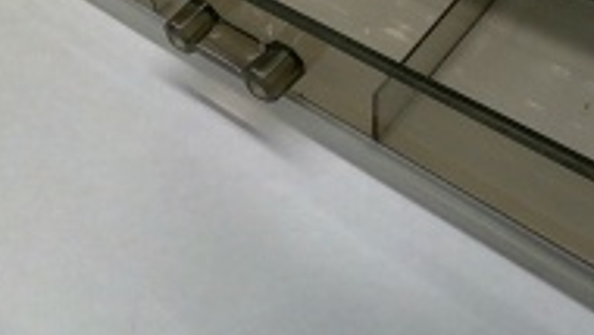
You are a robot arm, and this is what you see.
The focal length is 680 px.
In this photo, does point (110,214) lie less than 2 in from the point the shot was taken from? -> no
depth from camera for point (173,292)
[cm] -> approximately 13.8 cm
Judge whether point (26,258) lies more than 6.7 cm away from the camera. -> yes
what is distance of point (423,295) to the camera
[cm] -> approximately 13.5 cm
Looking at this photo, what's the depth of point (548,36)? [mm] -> approximately 167 mm
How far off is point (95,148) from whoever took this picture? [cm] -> approximately 15.9 cm
